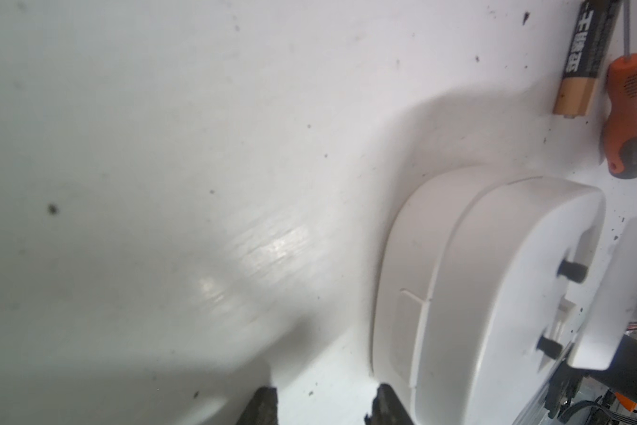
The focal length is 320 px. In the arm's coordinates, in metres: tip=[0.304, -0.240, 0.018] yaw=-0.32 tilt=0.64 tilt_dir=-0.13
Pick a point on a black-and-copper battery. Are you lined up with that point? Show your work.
Black-and-copper battery: pixel (597, 15)
Going straight down, the gripper lands at: (306, 376)
Gap right in the image ≈ 0.151 m
Gap up in the image ≈ 0.111 m
Image right, in the arm's axes = (cos(yaw), sin(yaw)) = (cos(-0.32), sin(-0.32)) = (0.949, -0.315)
Image up, in the arm's axes = (-sin(yaw), cos(yaw)) = (0.315, 0.949)
Move = gap right * image right + gap up * image up = 0.151 * (0.949, -0.315) + 0.111 * (0.315, 0.949) = (0.178, 0.058) m
Goal = tip + move = (0.304, -0.240) + (0.178, 0.058) = (0.482, -0.182) m
Distance to move = sqrt(0.178^2 + 0.058^2) = 0.187 m
Lined up (within 0.02 m)? 0.187 >= 0.02, so no
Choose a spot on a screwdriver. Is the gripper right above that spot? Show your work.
Screwdriver: pixel (629, 130)
Going straight down, the gripper lands at: (306, 376)
Gap right in the image ≈ 0.236 m
Gap up in the image ≈ 0.060 m
Image right, in the arm's axes = (cos(yaw), sin(yaw)) = (cos(-0.32), sin(-0.32)) = (0.949, -0.315)
Image up, in the arm's axes = (-sin(yaw), cos(yaw)) = (0.315, 0.949)
Move = gap right * image right + gap up * image up = 0.236 * (0.949, -0.315) + 0.060 * (0.315, 0.949) = (0.243, -0.017) m
Goal = tip + move = (0.304, -0.240) + (0.243, -0.017) = (0.547, -0.257) m
Distance to move = sqrt(0.243^2 + (-0.017)^2) = 0.244 m
Lined up (within 0.02 m)? 0.244 >= 0.02, so no
